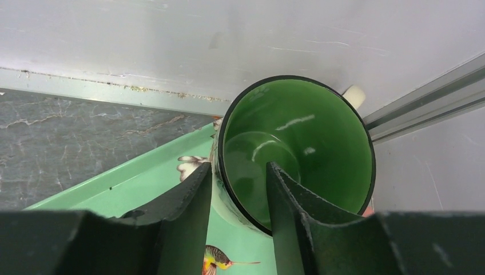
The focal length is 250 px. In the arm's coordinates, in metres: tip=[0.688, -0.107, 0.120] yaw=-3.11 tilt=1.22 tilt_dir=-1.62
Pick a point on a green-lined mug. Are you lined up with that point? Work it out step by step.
Green-lined mug: pixel (291, 124)
Going straight down, the gripper lands at: (216, 187)
Gap right in the picture ~ 0.047 m
Gap up in the picture ~ 0.041 m
Picture right, in the arm's axes = (cos(yaw), sin(yaw)) = (cos(-3.11), sin(-3.11)) = (-1.000, -0.032)
Picture up, in the arm's axes = (-sin(yaw), cos(yaw)) = (0.032, -1.000)
Move = gap right * picture right + gap up * picture up = 0.047 * (-1.000, -0.032) + 0.041 * (0.032, -1.000) = (-0.046, -0.043) m
New position = tip + move = (0.688, -0.107) + (-0.046, -0.043) = (0.642, -0.150) m
Length of the move = sqrt((-0.046)**2 + (-0.043)**2) = 0.063 m
Lined up (within 0.02 m)? 0.063 >= 0.02, so no
